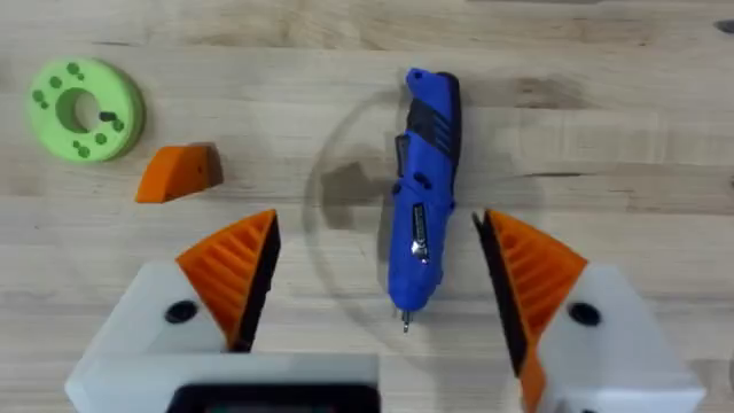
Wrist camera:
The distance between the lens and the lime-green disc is 37 cm.
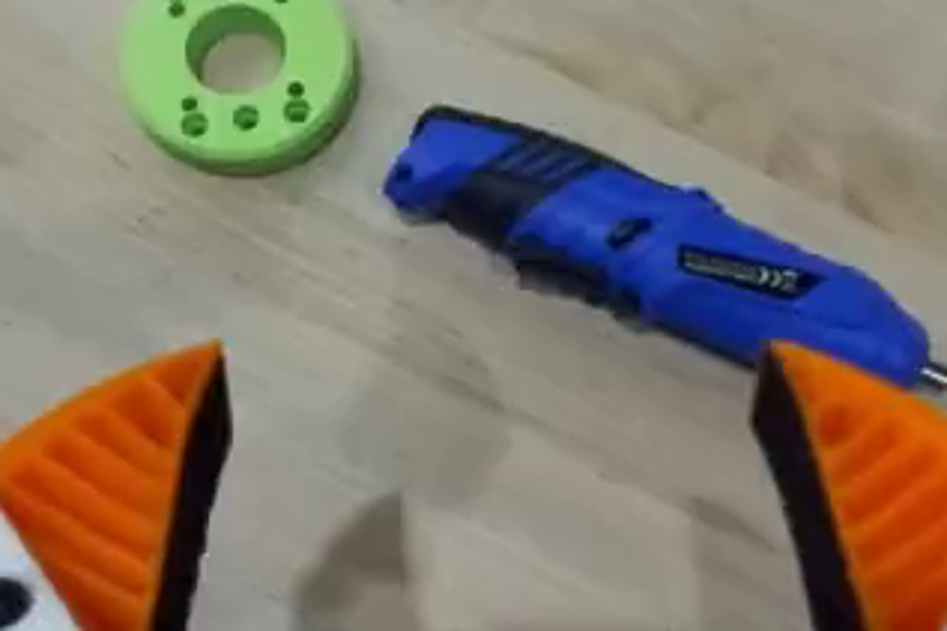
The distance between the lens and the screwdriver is 39 cm.
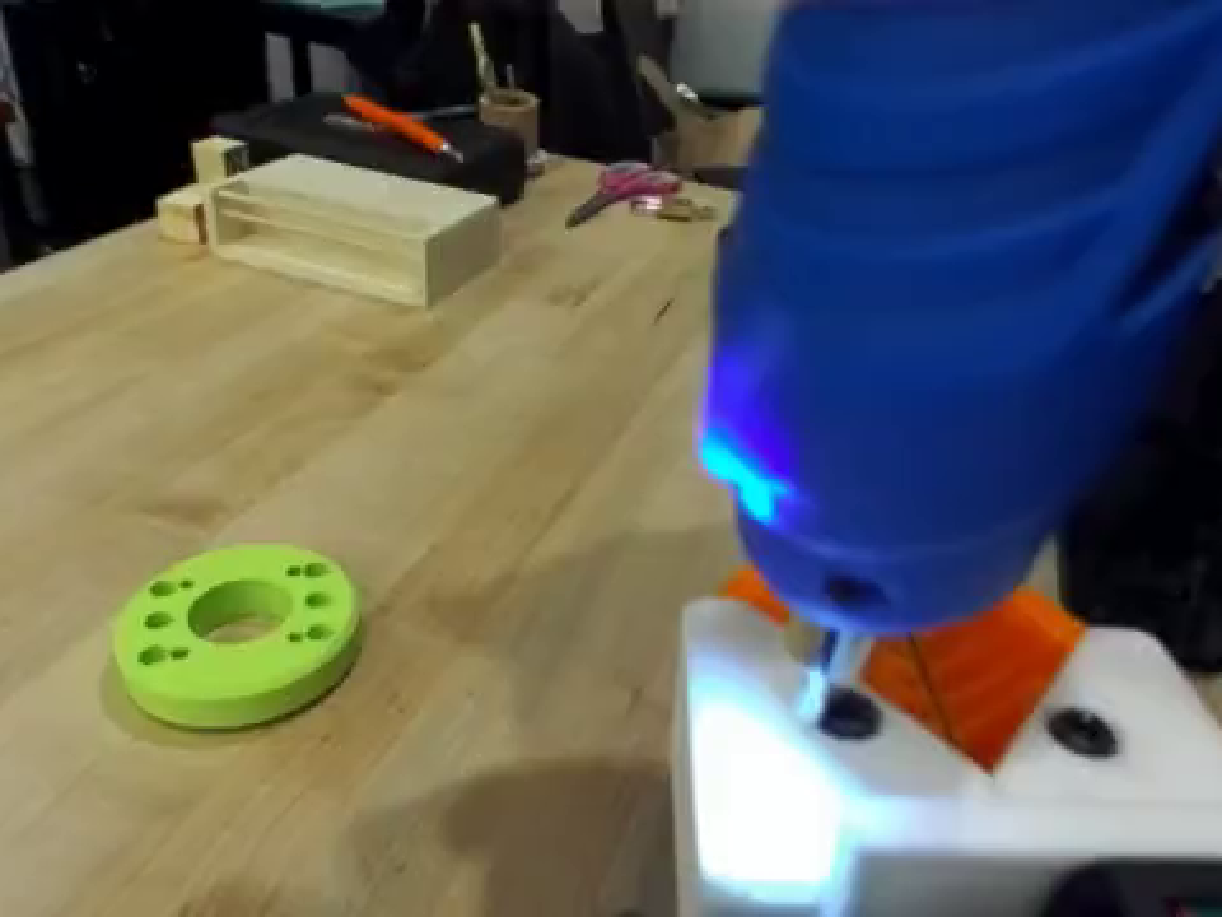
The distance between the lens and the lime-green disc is 37 cm.
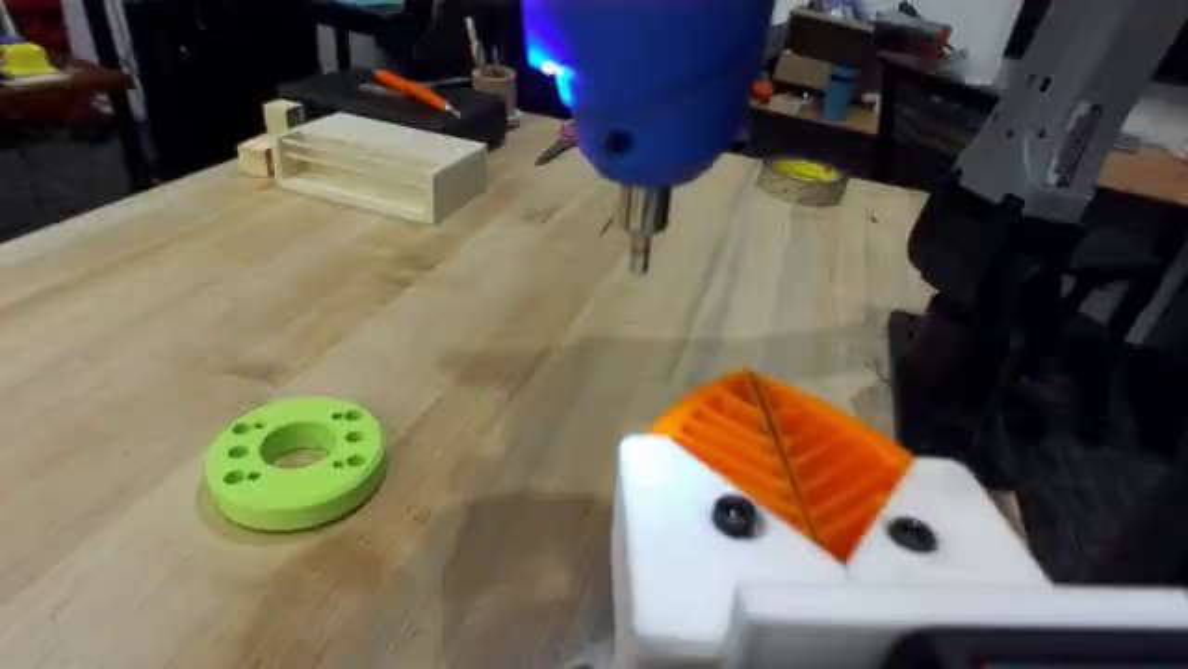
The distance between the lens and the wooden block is 66 cm.
